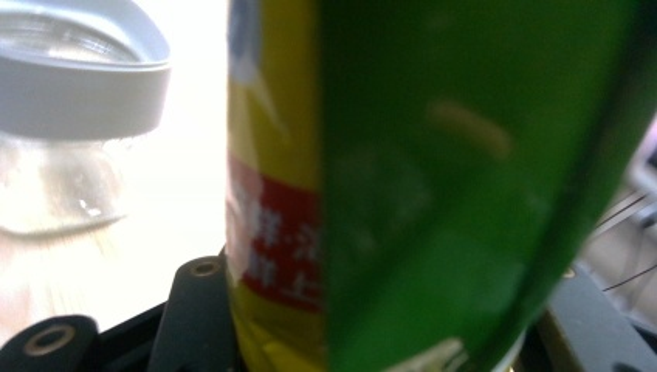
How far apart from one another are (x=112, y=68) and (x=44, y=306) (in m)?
0.112

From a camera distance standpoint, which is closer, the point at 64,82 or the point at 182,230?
the point at 64,82

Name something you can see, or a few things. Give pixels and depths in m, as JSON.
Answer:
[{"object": "jar", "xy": [79, 117], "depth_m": 0.126}]

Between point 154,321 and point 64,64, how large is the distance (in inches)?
3.71

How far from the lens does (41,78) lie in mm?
109

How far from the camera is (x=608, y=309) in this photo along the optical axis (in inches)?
2.46

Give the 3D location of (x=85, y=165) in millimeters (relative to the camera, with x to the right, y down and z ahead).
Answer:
(-146, -13, 202)

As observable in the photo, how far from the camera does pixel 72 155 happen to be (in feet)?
0.662

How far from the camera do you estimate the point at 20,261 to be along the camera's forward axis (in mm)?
155

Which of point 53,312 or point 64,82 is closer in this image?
point 64,82

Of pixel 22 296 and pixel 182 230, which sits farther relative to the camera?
pixel 182 230

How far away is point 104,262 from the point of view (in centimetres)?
17.3

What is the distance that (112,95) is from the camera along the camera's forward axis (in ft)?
0.410

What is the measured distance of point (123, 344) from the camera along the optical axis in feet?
0.206

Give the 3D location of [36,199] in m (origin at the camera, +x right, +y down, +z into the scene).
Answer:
(-0.153, 0.006, 0.176)

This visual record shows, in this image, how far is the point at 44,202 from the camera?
177mm

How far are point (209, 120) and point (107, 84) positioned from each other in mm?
180

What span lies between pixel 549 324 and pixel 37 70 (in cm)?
15.4
